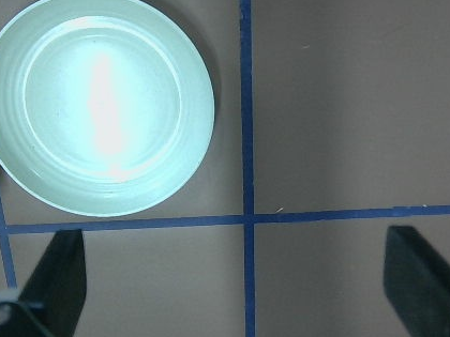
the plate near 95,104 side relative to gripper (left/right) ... left
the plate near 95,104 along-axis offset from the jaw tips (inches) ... 10.9
